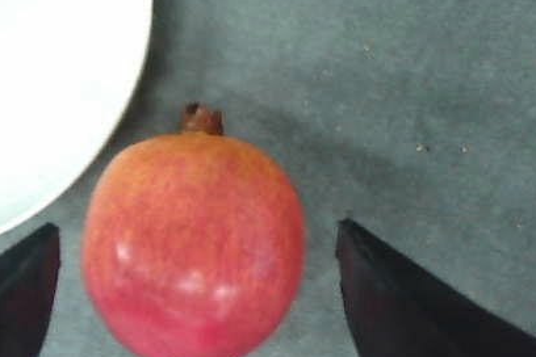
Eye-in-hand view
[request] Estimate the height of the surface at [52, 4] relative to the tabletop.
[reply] Its height is 0.0 inches.
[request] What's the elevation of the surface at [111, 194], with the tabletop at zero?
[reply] Its height is 2.6 inches.
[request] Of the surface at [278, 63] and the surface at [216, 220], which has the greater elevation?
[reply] The surface at [216, 220] is higher.
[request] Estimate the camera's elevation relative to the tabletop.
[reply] The camera is at 9.7 inches.
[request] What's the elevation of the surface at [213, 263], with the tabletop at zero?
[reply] Its height is 2.9 inches.
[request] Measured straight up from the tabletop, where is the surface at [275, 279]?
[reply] Its height is 2.3 inches.
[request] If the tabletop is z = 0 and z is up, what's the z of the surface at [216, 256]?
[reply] Its height is 2.8 inches.
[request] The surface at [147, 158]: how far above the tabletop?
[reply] Its height is 2.5 inches.
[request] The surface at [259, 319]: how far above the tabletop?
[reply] It's 2.3 inches up.
